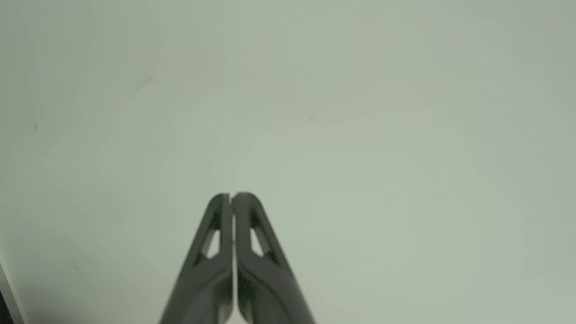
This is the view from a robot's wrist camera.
camera depth of the spot at pixel (133, 59)	52 cm.
depth to the spot at pixel (153, 185)	62 cm.
true distance the spot at pixel (397, 105) to the spot at pixel (27, 219)	64 cm.
distance camera to the spot at pixel (384, 189)	67 cm.
depth to the spot at pixel (397, 105)	61 cm.
